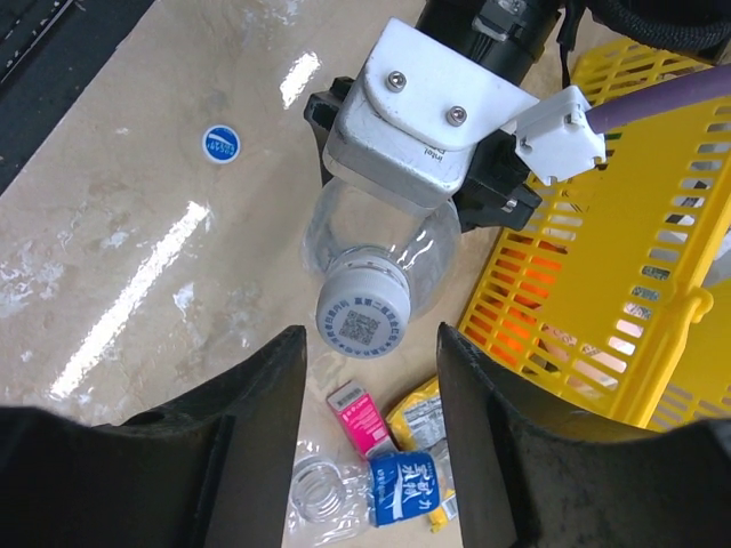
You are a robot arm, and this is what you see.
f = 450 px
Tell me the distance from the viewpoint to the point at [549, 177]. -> 13 cm
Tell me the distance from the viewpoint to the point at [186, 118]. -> 35 cm
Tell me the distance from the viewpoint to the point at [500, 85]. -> 14 cm
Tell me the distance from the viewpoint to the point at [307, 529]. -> 51 cm
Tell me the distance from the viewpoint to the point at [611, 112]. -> 12 cm
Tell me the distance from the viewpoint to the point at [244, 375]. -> 10 cm
